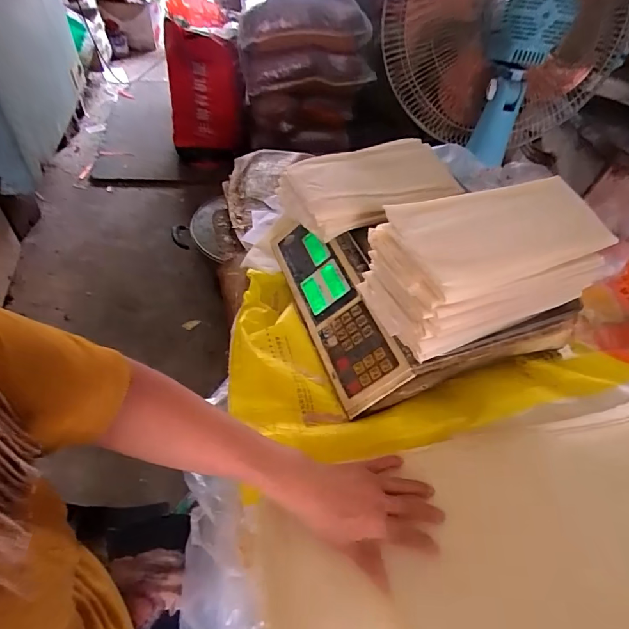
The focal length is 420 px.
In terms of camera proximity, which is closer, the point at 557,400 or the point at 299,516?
the point at 299,516

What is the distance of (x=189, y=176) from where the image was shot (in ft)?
5.702

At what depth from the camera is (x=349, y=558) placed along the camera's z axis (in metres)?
0.401

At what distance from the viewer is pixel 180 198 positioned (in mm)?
1599

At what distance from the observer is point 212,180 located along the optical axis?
172.4cm

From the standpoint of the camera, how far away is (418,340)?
43.9 centimetres

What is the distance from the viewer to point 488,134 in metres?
0.736

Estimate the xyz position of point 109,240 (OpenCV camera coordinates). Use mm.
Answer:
(-717, -259, 1474)

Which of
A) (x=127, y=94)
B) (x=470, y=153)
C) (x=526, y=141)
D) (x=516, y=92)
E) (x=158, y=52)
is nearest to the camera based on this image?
(x=516, y=92)

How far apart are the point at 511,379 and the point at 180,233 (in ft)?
3.029

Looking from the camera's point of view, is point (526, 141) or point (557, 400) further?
point (526, 141)

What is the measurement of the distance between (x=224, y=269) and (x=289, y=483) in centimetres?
47.8

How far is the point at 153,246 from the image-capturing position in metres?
1.443

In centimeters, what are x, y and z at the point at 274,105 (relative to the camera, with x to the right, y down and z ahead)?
(-14.1, -74.3, 150.3)

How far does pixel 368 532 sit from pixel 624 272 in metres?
0.634

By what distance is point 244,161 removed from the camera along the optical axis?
96.0 cm

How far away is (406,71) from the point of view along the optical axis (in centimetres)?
85.3

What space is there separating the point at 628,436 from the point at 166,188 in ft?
5.160

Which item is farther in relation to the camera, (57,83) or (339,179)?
(57,83)

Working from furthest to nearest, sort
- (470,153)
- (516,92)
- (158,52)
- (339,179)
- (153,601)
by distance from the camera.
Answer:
1. (158,52)
2. (470,153)
3. (516,92)
4. (339,179)
5. (153,601)

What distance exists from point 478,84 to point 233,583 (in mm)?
889

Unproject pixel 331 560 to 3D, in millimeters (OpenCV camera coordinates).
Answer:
(16, 234, 401)

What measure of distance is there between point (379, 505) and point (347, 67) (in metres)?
1.590
